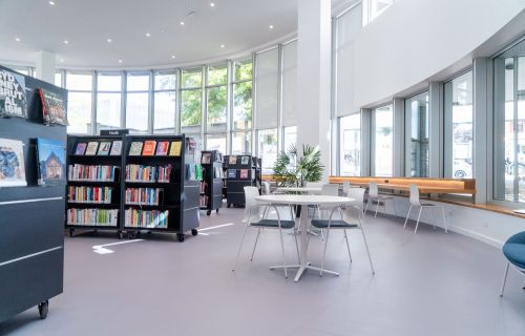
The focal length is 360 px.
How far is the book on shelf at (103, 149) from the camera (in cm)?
579.7
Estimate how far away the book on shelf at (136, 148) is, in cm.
573.0
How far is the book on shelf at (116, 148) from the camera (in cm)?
576.2
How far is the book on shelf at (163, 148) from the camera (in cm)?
564.6
